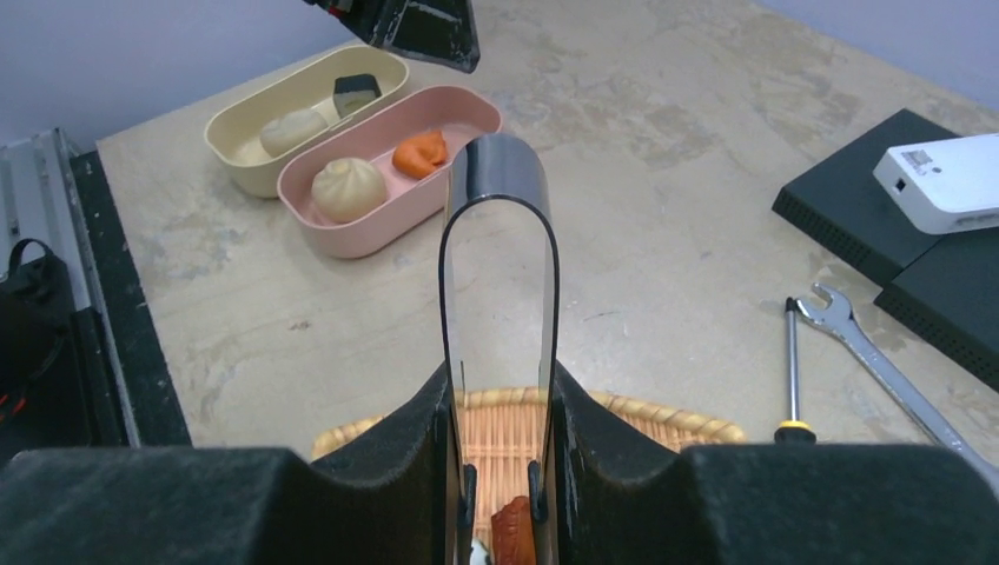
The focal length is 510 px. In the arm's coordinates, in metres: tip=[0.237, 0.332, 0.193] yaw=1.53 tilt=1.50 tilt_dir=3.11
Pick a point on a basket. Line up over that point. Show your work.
Basket: pixel (501, 412)
Going straight down, the gripper lands at: (524, 520)
Error right in the picture ~ -0.013 m
Error up in the picture ~ 0.063 m
Picture right, in the arm's axes = (cos(yaw), sin(yaw)) = (cos(1.53), sin(1.53)) = (0.041, 0.999)
Picture up, in the arm's axes = (-sin(yaw), cos(yaw)) = (-0.999, 0.041)
Move = error right * picture right + error up * picture up = -0.013 * (0.041, 0.999) + 0.063 * (-0.999, 0.041) = (-0.063, -0.010) m
New position = tip + move = (0.237, 0.332) + (-0.063, -0.010) = (0.174, 0.322) m
Length of the move = sqrt((-0.063)**2 + (-0.010)**2) = 0.064 m
Lined up before moving (within 0.02 m)? 0.064 >= 0.02, so no
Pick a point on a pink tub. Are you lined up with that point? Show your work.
Pink tub: pixel (449, 108)
Going straight down, the gripper lands at: (524, 520)
Error right in the picture ~ -0.062 m
Error up in the picture ~ 0.356 m
Picture right, in the arm's axes = (cos(yaw), sin(yaw)) = (cos(1.53), sin(1.53)) = (0.041, 0.999)
Picture up, in the arm's axes = (-sin(yaw), cos(yaw)) = (-0.999, 0.041)
Move = error right * picture right + error up * picture up = -0.062 * (0.041, 0.999) + 0.356 * (-0.999, 0.041) = (-0.358, -0.047) m
New position = tip + move = (0.237, 0.332) + (-0.358, -0.047) = (-0.121, 0.285) m
Length of the move = sqrt((-0.358)**2 + (-0.047)**2) = 0.361 m
Lined up (within 0.02 m)? 0.361 >= 0.02, so no
